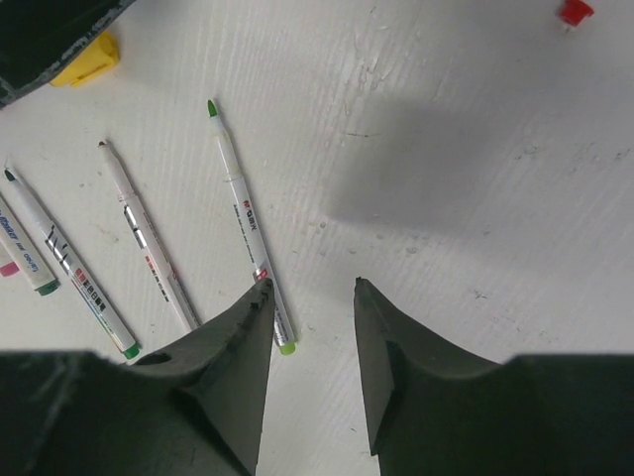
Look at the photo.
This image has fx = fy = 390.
Q: From fingertips to the yellow cap at (x=100, y=57), what's the distance in m?
A: 0.141 metres from the fingertips.
Q: How far does the arm still need to advance before the fingertips are even with the pen at (x=243, y=205) in m?
A: 0.049 metres ahead.
Q: Which direction, left or right, aligns the end effector with the green plastic cap at (x=287, y=349)?
A: Left, I think.
Q: How big is the sideways gap from the hand to the pen at (x=243, y=205), and which way in m?
A: That's 0.035 metres to the left.
